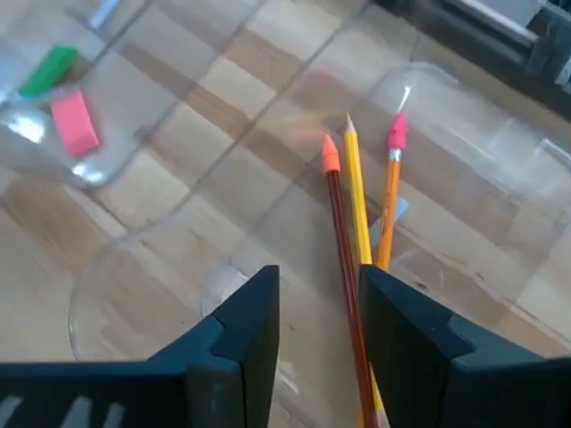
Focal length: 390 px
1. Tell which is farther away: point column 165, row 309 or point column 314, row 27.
point column 314, row 27
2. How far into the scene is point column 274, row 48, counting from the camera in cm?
27.8
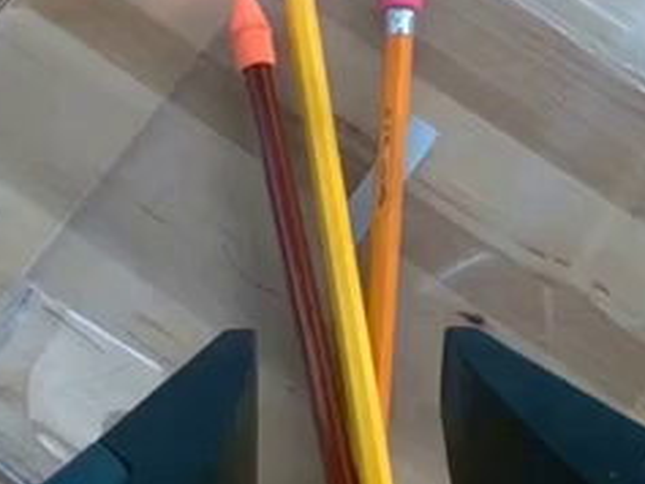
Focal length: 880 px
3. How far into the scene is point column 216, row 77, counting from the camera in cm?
24.6
